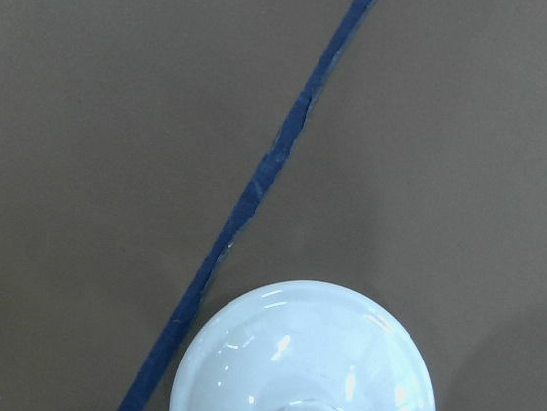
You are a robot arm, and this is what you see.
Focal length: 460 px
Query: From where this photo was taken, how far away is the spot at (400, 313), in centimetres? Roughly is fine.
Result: Roughly 20cm from the viewpoint.
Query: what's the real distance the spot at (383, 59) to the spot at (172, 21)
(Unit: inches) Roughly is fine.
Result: Estimated: 4in.
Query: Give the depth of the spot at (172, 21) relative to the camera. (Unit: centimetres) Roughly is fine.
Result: Looks like 21cm.
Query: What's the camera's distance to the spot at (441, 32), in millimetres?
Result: Maybe 204mm.
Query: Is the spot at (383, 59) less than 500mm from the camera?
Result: yes
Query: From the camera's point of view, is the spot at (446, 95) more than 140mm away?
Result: yes
